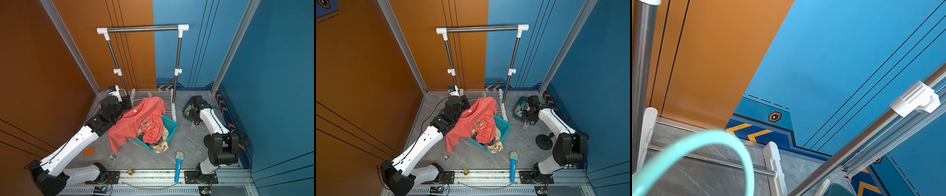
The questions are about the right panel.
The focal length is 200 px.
Which one's further back, pixel 774,14 or pixel 944,96?
pixel 944,96

Work out how far pixel 913,68 is from the camera's viewpoint. Use millimetres. Leave out the unit.
694

What's the straight distance from pixel 699,26 over to pixel 944,96 (millimetres)? Leave out the unit.
759

